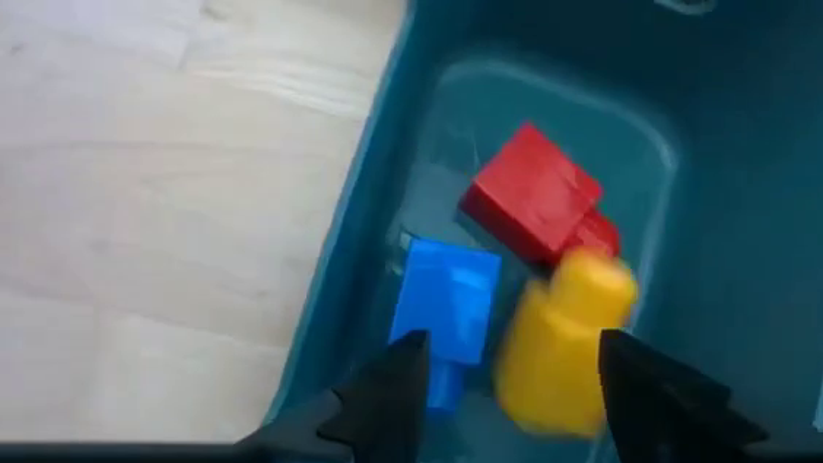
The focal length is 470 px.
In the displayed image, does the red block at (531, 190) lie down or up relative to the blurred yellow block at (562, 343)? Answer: Up
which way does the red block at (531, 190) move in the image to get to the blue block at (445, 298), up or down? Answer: Down
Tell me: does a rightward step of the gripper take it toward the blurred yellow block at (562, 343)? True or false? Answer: True
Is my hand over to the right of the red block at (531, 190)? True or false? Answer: False
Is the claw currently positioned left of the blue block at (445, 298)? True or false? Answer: False
